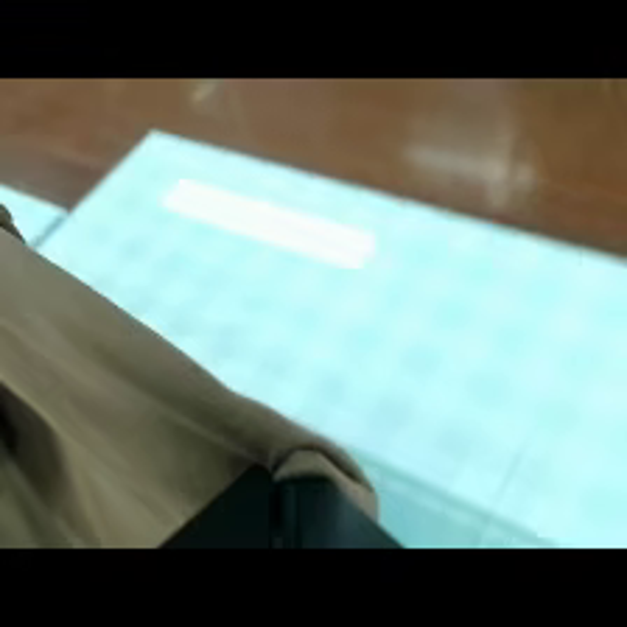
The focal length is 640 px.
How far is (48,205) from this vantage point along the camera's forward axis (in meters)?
1.035

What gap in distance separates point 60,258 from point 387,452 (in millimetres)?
572

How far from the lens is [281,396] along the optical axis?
75.0 cm

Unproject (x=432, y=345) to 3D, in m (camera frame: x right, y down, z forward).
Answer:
(0.186, -0.004, 0.743)

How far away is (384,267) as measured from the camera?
0.819 metres

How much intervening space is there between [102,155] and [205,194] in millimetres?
249

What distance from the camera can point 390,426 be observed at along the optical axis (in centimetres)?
70.0

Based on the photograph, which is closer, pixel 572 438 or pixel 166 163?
pixel 572 438

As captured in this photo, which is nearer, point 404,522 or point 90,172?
point 404,522

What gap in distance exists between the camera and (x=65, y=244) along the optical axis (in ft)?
3.184

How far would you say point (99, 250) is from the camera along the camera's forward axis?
0.949m

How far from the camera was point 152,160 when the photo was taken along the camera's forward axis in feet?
3.388

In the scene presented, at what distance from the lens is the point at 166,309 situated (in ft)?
2.820

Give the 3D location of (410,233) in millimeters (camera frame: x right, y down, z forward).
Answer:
(180, -151, 839)

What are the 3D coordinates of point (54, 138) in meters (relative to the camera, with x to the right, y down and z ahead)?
(-0.388, -0.375, 1.146)

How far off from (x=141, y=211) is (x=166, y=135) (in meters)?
0.168

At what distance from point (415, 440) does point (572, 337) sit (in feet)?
0.696

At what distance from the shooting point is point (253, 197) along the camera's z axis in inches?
36.94

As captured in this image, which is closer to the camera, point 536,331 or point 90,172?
point 536,331

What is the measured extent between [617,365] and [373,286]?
28.4 cm

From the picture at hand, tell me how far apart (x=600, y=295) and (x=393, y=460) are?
30.8 cm
